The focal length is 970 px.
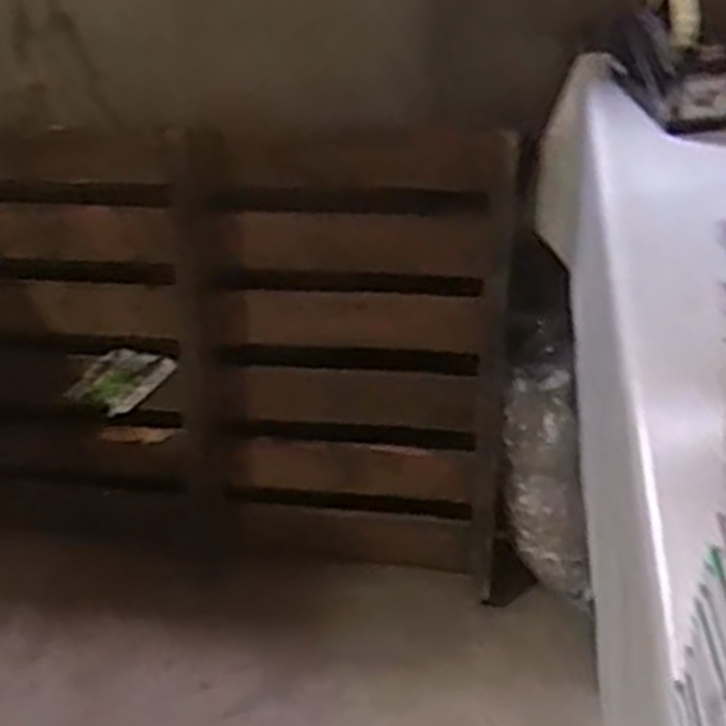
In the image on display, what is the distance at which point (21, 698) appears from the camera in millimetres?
1393

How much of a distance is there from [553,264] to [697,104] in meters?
0.382

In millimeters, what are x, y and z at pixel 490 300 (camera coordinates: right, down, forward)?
(187, -90, 1440)

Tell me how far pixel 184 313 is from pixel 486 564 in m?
0.624

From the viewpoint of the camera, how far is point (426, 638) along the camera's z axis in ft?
4.829

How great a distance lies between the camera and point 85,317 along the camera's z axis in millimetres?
1539

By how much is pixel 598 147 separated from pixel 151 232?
73.6cm

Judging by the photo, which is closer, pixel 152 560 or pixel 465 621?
pixel 465 621

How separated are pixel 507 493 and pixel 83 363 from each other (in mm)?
711

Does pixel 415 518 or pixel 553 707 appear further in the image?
pixel 415 518

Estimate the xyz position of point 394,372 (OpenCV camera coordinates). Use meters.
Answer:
(0.049, 0.015, 1.518)

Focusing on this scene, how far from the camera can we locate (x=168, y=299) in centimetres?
152.9

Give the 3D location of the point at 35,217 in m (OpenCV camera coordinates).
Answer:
(-0.508, -0.226, 1.510)

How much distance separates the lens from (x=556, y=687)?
4.560 ft

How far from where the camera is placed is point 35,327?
155.2 cm

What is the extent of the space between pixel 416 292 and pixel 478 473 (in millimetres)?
300

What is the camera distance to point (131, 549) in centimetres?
167.1

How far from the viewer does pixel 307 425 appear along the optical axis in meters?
1.559

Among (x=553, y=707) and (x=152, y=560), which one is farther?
(x=152, y=560)

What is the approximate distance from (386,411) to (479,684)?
1.428 ft

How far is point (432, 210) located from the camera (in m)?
1.412
